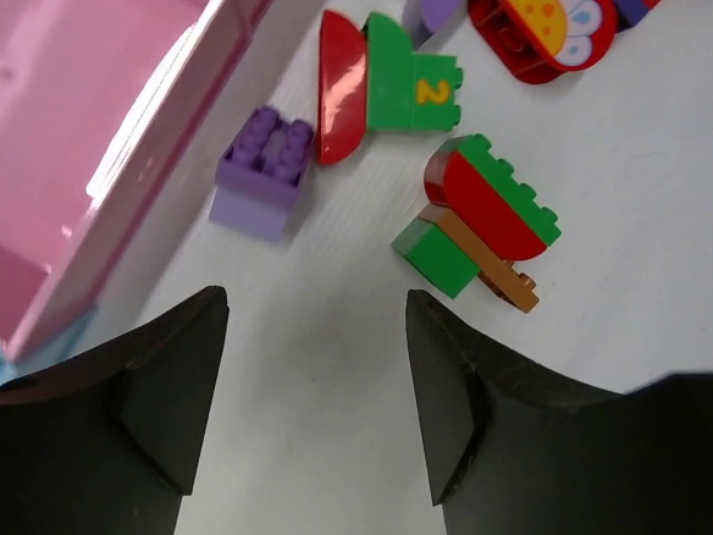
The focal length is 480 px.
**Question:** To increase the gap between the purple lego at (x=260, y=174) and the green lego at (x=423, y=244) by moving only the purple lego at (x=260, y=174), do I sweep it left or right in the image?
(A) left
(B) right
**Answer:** A

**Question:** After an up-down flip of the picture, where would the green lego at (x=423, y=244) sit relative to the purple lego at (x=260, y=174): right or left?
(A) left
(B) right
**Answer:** B

